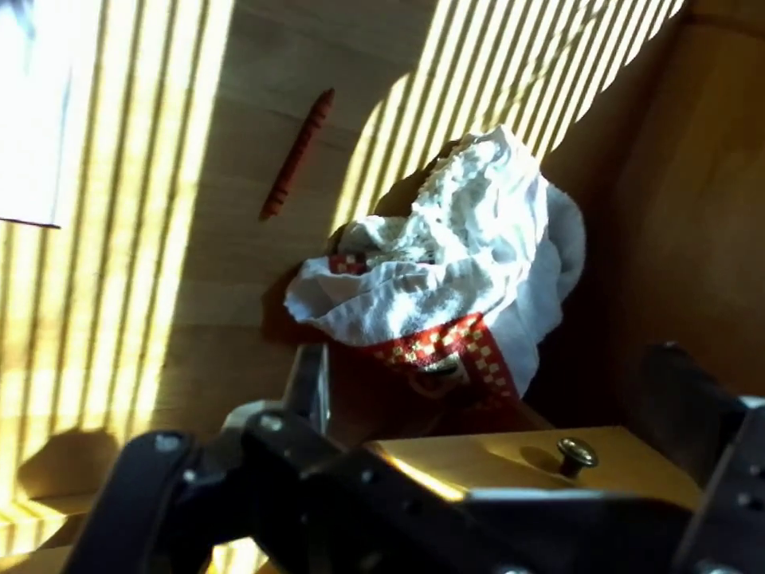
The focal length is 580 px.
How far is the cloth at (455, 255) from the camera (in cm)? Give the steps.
Real size ≈ 18.2 cm
Edge pixels: (389, 368), (522, 144)
Size in pixels = √((522 − 389)² + (368 − 144)²) = 261 px
Distance from the camera = focal length × real size ÷ size in pixels = 580 × 18.2 ÷ 261 = 40.4 cm
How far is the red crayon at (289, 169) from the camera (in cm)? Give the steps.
Real size ≈ 8.9 cm
Edge pixels: (265, 218), (330, 89)
Size in pixels = √((330 − 265)² + (218 − 89)²) = 144 px
Distance from the camera = focal length × real size ÷ size in pixels = 580 × 8.9 ÷ 144 = 35.8 cm
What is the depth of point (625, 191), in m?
0.528
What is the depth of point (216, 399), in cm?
41.1
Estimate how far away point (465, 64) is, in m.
0.402
